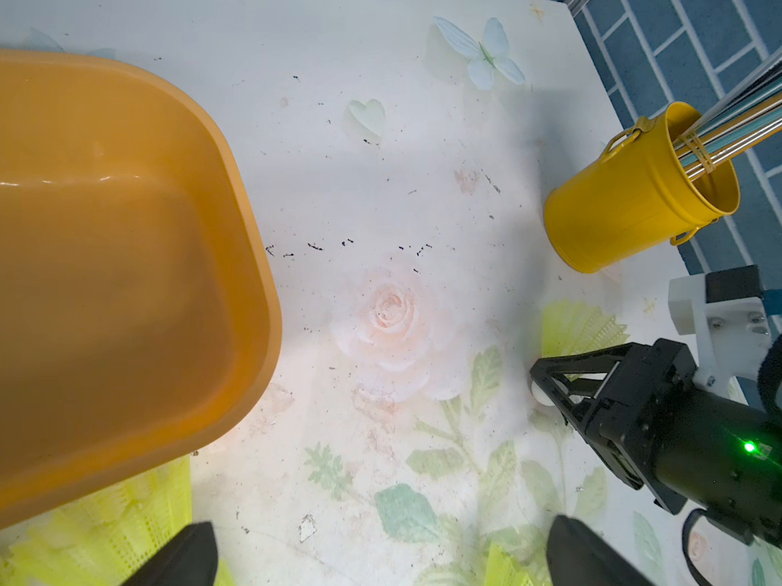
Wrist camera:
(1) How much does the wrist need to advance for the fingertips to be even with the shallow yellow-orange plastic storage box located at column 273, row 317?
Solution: 3.9 inches
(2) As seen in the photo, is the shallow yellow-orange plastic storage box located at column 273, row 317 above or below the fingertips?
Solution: above
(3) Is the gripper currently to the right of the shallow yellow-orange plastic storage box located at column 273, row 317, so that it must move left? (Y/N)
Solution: Y
